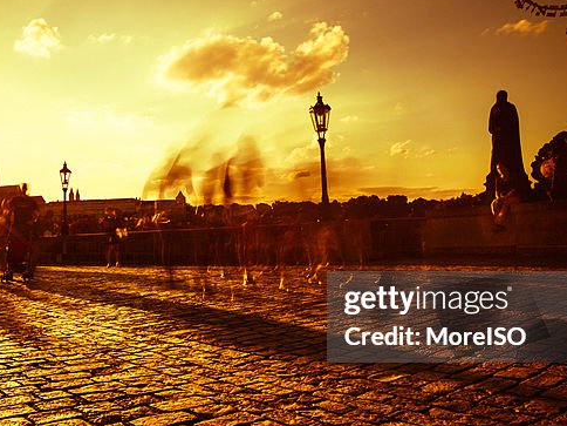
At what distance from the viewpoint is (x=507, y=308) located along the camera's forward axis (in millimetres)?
7683

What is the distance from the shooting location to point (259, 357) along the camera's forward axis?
5.02m

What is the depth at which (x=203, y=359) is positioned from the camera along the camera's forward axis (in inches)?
193

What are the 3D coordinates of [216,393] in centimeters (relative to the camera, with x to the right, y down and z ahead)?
(-49, 126, 384)

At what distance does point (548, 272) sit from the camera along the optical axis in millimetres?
11465

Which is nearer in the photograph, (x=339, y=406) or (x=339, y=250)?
(x=339, y=406)

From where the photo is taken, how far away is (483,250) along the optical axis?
56.5 ft

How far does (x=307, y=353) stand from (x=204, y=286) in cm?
674

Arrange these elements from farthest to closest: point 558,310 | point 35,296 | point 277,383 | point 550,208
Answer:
1. point 550,208
2. point 35,296
3. point 558,310
4. point 277,383

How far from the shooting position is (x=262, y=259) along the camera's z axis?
56.2 feet

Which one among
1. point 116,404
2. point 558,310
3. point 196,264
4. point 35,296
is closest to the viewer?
point 116,404

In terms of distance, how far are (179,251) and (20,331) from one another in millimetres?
14248

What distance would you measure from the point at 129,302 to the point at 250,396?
5774 millimetres

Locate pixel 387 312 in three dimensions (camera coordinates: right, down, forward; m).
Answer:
(1.38, 1.37, 7.87)

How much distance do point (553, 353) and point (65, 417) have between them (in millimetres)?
4186

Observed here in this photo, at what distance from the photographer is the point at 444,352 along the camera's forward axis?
17.6ft

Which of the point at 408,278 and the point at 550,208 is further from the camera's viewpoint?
the point at 550,208

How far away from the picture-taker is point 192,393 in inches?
150

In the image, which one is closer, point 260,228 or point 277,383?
point 277,383

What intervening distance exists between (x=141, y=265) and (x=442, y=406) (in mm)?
18375

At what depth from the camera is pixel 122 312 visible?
308 inches

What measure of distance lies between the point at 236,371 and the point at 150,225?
1892 cm

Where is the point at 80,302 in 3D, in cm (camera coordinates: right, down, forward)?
(-357, 156, 914)
